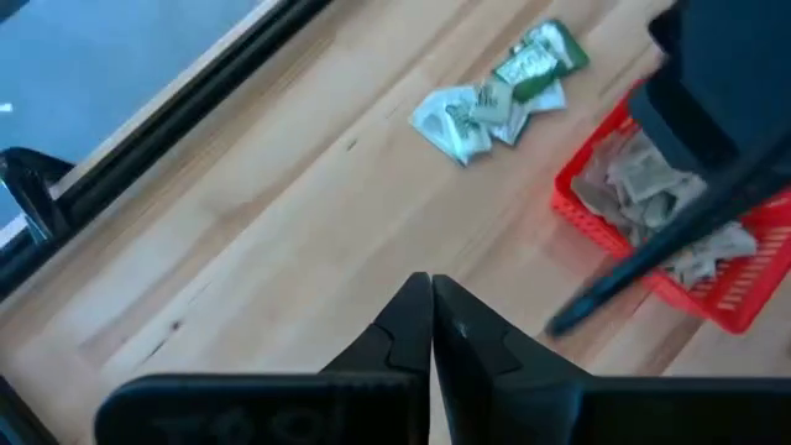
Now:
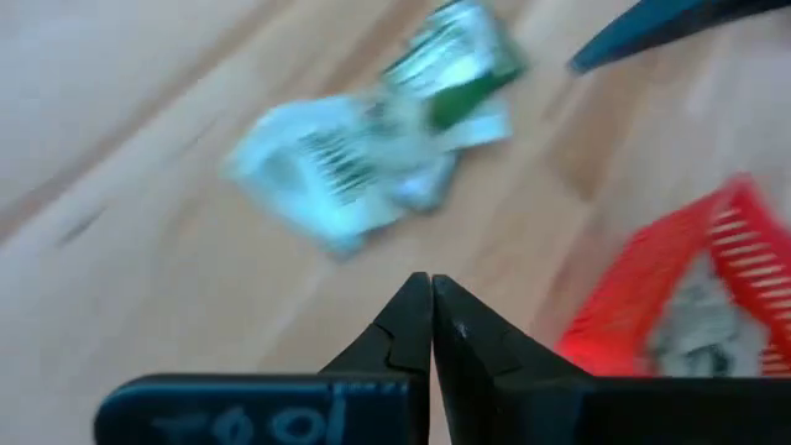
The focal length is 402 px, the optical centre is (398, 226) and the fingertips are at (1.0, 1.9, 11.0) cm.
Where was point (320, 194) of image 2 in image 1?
[453, 134]
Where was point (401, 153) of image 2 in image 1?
[497, 114]
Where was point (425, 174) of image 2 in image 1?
[510, 125]
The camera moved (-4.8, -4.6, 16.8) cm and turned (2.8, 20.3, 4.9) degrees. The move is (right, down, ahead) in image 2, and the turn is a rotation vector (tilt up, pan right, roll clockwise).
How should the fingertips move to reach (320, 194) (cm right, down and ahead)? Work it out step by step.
In image 1: (453, 134)
Lens distortion: small
Corrected for the turn = (453, 134) rotated by (-2.8, -20.3, -4.9) degrees = (302, 155)
Parallax in y = 155 − 194 = -39 px
Pixels from centre = 155 − 226 = -71 px
Depth = (focal length × move down − pixels from centre × move ahead) / parallax = (402 × (-4.6) − (-71) × 16.8) / (-39) = (-1849.2 − (-1192.8)) / (-39) = -656.4 / (-39) = 16.8 cm
Right of the camera = (x − centre x) × depth / focal length = (320 − 398) × 16.8 / 402 = -3.3 cm
Down from the camera = (y − centre y) × depth / focal length = (194 − 226) × 16.8 / 402 = -1.3 cm
Offset = (right, down, depth) − fingertips = (-3.3, -1.3, 16.8) − (1.0, 1.9, 11.0) = (-4.3, -3.2, 5.8) cm
Between the fingers? no
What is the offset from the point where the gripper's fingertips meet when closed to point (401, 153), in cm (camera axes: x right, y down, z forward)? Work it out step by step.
In image 1: (497, 114)
Lens distortion: small
Corrected for the turn = (497, 114) rotated by (-2.8, -20.3, -4.9) degrees = (343, 135)
Parallax in x = 343 − 401 = -58 px
Pixels from centre = 343 − 398 = -55 px
Depth = (focal length × move right − pixels from centre × move ahead) / parallax = (402 × (-4.8) − (-55) × 16.8) / (-58) = (-1929.6 − (-924)) / (-58) = -1005.6 / (-58) = 17.3 cm
Right of the camera = (x − centre x) × depth / focal length = (401 − 398) × 17.3 / 402 = 0.1 cm
Down from the camera = (y − centre y) × depth / focal length = (153 − 226) × 17.3 / 402 = -3.1 cm
Offset = (right, down, depth) − fingertips = (0.1, -3.1, 17.3) − (1.0, 1.9, 11.0) = (-0.9, -5.0, 6.3) cm
Between the fingers? no
